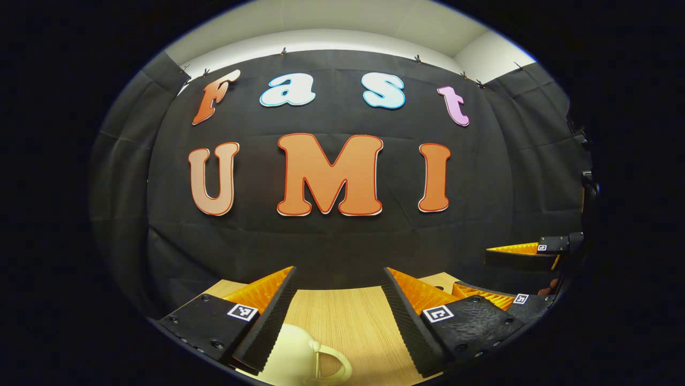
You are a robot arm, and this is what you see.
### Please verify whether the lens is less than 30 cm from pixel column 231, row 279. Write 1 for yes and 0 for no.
0

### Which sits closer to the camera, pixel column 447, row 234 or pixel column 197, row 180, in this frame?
pixel column 197, row 180

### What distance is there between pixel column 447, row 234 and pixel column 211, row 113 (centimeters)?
around 122.0 cm

